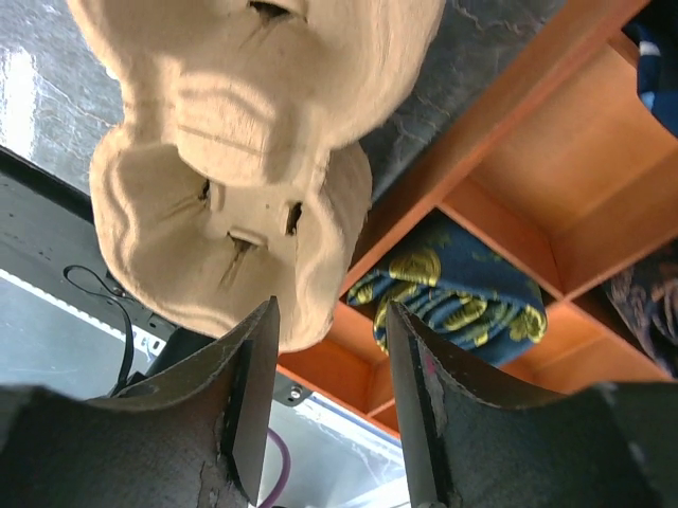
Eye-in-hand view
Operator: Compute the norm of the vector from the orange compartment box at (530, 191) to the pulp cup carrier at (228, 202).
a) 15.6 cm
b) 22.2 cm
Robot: a
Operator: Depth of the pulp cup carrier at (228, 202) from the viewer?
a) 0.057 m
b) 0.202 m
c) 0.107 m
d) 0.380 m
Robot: b
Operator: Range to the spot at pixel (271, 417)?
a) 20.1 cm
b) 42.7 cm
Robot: b
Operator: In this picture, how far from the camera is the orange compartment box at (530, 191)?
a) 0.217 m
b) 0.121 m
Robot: a
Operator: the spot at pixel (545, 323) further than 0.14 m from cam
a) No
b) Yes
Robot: b
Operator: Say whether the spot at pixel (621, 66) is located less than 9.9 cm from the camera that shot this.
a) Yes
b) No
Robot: b
